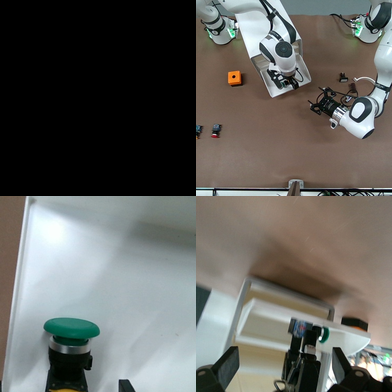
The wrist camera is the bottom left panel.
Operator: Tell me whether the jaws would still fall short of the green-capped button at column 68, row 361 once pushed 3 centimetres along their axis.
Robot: No.
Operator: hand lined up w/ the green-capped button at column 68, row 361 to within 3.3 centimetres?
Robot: Yes.
